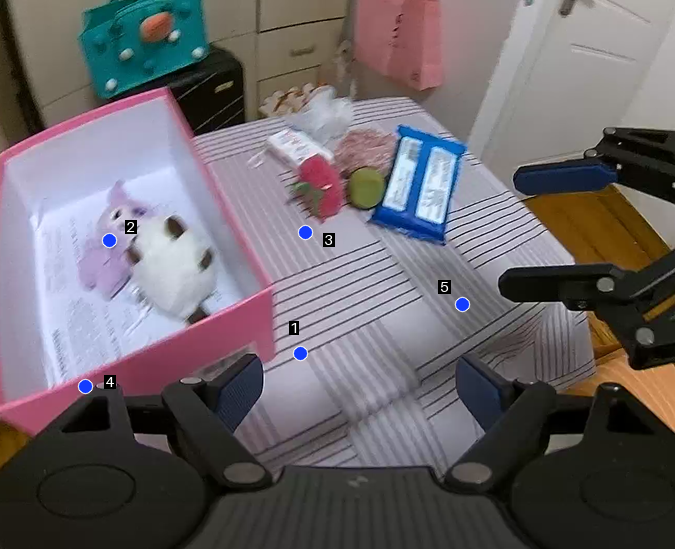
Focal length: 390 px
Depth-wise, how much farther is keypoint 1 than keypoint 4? ~5.5 inches
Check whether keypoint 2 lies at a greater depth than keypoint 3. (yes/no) no
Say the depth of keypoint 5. ~14.5 inches
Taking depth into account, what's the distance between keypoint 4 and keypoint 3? ~10.5 inches
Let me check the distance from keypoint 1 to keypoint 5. ~6.5 inches
